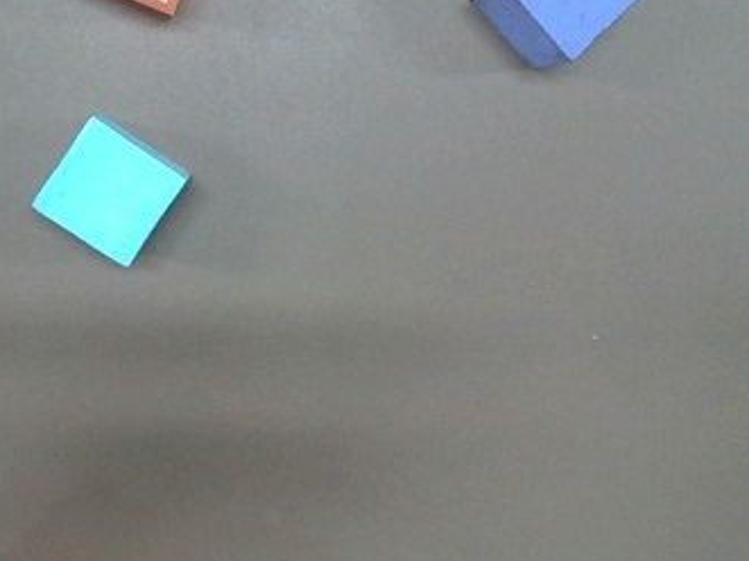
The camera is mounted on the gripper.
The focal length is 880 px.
Q: Can you tell whether the blue block near (109, 193) is broader than 9 centimeters?
A: No
Q: Camera distance of the blue block near (109, 193)?
A: Roughly 47.1 centimeters.
